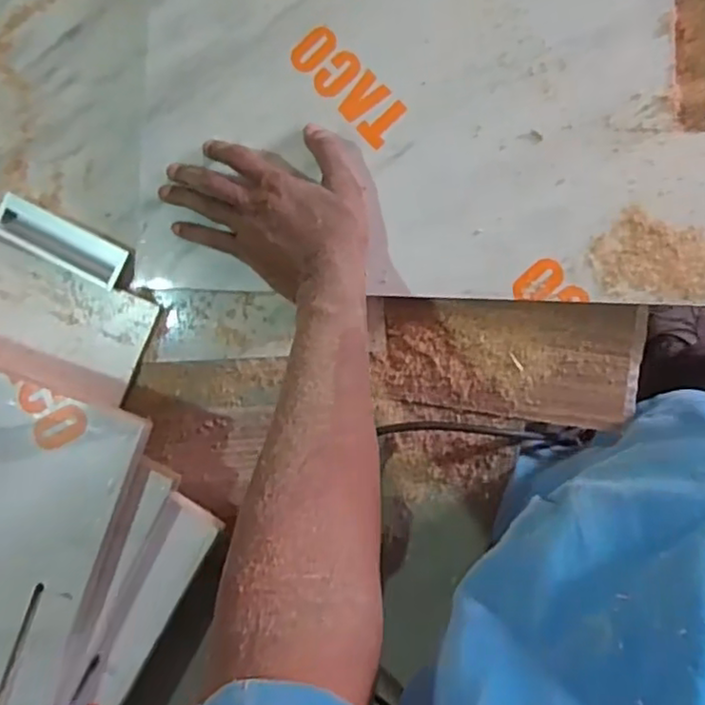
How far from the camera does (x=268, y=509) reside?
34.9 centimetres

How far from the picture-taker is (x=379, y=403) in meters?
0.558

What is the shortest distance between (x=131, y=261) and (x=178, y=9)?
0.726ft

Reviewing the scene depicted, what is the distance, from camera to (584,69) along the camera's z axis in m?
0.494

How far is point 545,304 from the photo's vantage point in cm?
52.3

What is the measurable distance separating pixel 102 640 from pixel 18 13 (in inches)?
21.98

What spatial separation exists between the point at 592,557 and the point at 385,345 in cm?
27.5

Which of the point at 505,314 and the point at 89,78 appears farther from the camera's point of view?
the point at 89,78

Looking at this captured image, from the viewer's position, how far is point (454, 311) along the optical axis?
538mm

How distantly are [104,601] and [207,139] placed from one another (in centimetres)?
38.1

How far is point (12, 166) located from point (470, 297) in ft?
1.450

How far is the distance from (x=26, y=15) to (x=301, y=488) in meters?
0.539

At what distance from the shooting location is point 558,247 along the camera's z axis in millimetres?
502

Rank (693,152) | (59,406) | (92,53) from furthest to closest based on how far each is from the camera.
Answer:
(92,53) > (59,406) > (693,152)

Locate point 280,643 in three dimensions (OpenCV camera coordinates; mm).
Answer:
(-29, 120, 290)

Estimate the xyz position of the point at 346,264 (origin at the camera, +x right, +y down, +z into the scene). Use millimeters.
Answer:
(-2, -67, 488)

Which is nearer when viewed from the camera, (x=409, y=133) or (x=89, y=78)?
(x=409, y=133)

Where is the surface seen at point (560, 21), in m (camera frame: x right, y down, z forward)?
(0.169, -0.267, 0.497)

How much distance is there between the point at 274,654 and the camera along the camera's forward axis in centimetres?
28.6

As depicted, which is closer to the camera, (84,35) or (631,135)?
(631,135)

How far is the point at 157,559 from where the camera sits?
1.839 feet

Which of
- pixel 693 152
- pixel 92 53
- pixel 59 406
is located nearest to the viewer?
pixel 693 152

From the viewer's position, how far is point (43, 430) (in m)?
0.533
